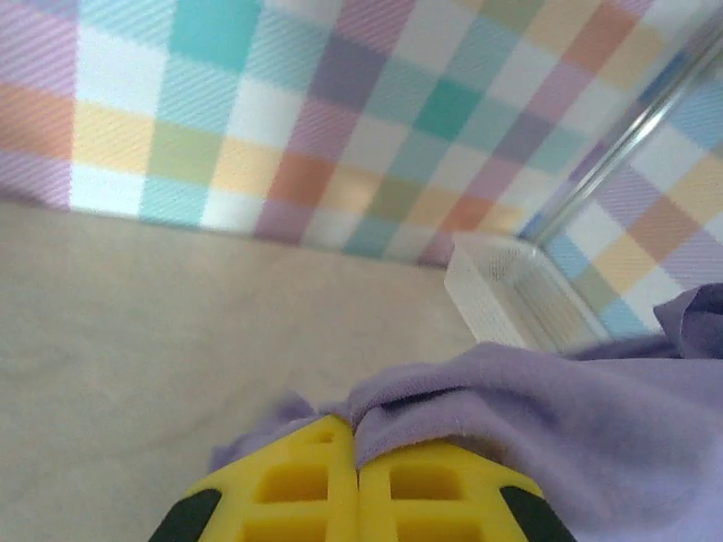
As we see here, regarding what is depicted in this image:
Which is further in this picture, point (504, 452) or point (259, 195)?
point (259, 195)

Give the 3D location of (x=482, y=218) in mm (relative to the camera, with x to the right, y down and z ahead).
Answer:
(256, -108, 887)

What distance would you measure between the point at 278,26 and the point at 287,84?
7.0 centimetres

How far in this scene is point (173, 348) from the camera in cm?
53.0

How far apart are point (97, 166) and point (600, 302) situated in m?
0.879

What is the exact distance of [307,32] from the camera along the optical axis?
0.532 metres

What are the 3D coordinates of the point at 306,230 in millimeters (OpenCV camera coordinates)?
(-83, -72, 767)

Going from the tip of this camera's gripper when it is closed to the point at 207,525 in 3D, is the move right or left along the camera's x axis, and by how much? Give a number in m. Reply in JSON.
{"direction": "left", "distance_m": 0.020}

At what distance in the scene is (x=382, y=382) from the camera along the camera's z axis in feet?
0.277

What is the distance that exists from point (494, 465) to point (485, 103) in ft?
2.304

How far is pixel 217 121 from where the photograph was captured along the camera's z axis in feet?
1.905

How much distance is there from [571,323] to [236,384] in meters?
0.656

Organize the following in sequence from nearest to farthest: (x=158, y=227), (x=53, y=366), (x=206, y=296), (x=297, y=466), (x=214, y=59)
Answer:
(x=297, y=466) → (x=53, y=366) → (x=214, y=59) → (x=206, y=296) → (x=158, y=227)

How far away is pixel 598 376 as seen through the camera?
86mm

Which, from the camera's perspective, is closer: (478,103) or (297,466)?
(297,466)

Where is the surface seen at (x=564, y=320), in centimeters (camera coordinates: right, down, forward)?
(41.5, 9.4, 87.5)

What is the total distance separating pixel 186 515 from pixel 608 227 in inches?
37.53

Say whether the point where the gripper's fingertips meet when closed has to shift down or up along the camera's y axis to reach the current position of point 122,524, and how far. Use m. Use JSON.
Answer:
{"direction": "down", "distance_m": 0.188}

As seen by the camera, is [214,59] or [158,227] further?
[158,227]

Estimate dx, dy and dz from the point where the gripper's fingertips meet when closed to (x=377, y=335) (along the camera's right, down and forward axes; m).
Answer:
(0.035, 0.065, 0.609)

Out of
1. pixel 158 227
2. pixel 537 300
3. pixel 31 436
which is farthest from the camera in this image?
pixel 537 300

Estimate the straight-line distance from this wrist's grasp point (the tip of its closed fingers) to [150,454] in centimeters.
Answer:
42.7

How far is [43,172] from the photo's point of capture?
0.561 meters

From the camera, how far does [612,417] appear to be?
0.273ft

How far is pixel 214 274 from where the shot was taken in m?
0.640

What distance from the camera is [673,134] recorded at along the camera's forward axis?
0.767m

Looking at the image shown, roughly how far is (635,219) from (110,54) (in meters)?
0.865
